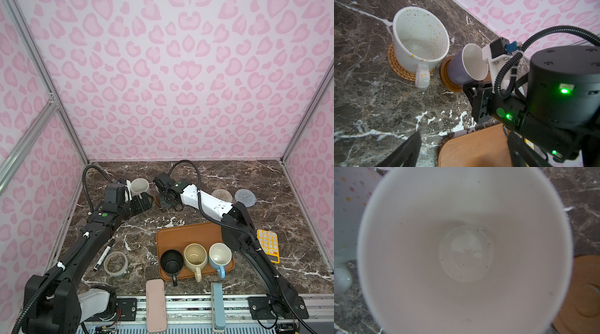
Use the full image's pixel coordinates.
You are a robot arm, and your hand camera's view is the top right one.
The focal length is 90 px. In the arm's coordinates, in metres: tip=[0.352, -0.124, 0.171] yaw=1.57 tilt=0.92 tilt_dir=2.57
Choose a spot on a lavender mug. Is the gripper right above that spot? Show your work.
Lavender mug: pixel (457, 70)
Spot straight below the gripper: (422, 122)
Offset right in the picture ≈ 0.049 m
Offset up in the picture ≈ 0.109 m
Picture right, in the arm's axes = (cos(yaw), sin(yaw)) = (cos(1.57), sin(1.57)) = (0.001, 1.000)
Picture up, in the arm's axes = (-sin(yaw), cos(yaw)) = (-1.000, 0.001)
Move = offset right * picture right + offset up * picture up = 0.049 * (0.001, 1.000) + 0.109 * (-1.000, 0.001) = (-0.109, 0.049) m
Target = tip + move = (0.352, -0.124) + (-0.109, 0.049) = (0.243, -0.075) m
Distance to move = sqrt((-0.109)^2 + 0.049^2) = 0.120 m
Lined up (within 0.02 m)? 0.120 >= 0.02, so no
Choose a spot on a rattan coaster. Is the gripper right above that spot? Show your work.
Rattan coaster: pixel (397, 67)
Spot straight below the gripper: (422, 122)
Offset right in the picture ≈ -0.066 m
Offset up in the picture ≈ 0.111 m
Picture right, in the arm's axes = (cos(yaw), sin(yaw)) = (cos(1.57), sin(1.57)) = (0.001, 1.000)
Picture up, in the arm's axes = (-sin(yaw), cos(yaw)) = (-1.000, 0.001)
Move = offset right * picture right + offset up * picture up = -0.066 * (0.001, 1.000) + 0.111 * (-1.000, 0.001) = (-0.111, -0.066) m
Target = tip + move = (0.352, -0.124) + (-0.111, -0.066) = (0.241, -0.190) m
Distance to move = sqrt((-0.111)^2 + (-0.066)^2) = 0.129 m
Lined up (within 0.02 m)? 0.129 >= 0.02, so no
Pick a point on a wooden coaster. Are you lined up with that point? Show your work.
Wooden coaster: pixel (447, 84)
Spot straight below the gripper: (422, 122)
Offset right in the picture ≈ 0.054 m
Offset up in the picture ≈ 0.093 m
Picture right, in the arm's axes = (cos(yaw), sin(yaw)) = (cos(1.57), sin(1.57)) = (0.001, 1.000)
Picture up, in the arm's axes = (-sin(yaw), cos(yaw)) = (-1.000, 0.001)
Move = offset right * picture right + offset up * picture up = 0.054 * (0.001, 1.000) + 0.093 * (-1.000, 0.001) = (-0.093, 0.054) m
Target = tip + move = (0.352, -0.124) + (-0.093, 0.054) = (0.259, -0.070) m
Distance to move = sqrt((-0.093)^2 + 0.054^2) = 0.108 m
Lined up (within 0.02 m)? 0.108 >= 0.02, so no
